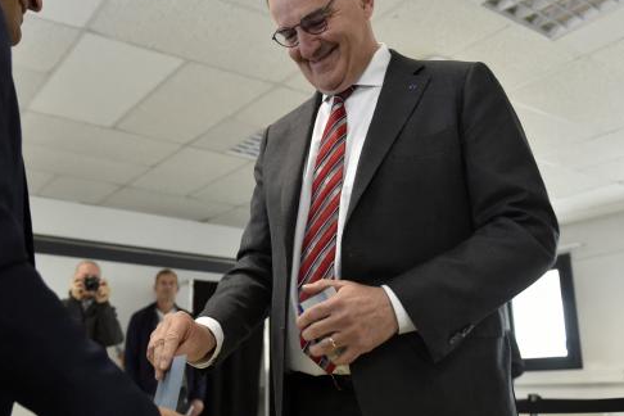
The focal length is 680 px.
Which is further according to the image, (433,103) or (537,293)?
(537,293)

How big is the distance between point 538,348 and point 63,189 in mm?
5284

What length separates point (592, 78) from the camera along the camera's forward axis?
4353 mm

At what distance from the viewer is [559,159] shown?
572 centimetres

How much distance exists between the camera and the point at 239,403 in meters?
6.59

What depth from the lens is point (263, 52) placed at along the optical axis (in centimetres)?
385

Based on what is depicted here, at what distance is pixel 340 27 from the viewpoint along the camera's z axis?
127 cm

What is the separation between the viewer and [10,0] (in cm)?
99

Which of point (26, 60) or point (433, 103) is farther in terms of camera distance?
point (26, 60)

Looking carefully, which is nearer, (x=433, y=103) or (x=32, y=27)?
(x=433, y=103)

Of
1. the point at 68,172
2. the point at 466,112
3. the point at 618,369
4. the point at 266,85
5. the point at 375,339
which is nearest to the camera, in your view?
the point at 375,339

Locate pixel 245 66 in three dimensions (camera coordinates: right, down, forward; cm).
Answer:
(-39, -84, 402)

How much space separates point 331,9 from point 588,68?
337 centimetres

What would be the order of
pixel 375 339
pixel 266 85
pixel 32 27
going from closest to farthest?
1. pixel 375 339
2. pixel 32 27
3. pixel 266 85

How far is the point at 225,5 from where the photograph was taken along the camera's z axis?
3.37 meters

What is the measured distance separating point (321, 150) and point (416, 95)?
191 mm

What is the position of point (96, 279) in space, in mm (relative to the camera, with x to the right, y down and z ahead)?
(-1626, 540, 5016)

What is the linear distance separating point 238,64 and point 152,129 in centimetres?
117

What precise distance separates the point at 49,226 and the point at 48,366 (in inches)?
252

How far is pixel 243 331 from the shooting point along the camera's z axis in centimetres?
122

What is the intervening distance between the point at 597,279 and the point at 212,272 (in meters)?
4.04

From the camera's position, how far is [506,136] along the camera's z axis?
3.51 ft

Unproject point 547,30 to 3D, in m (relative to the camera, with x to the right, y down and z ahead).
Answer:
(1.26, -0.96, 3.82)
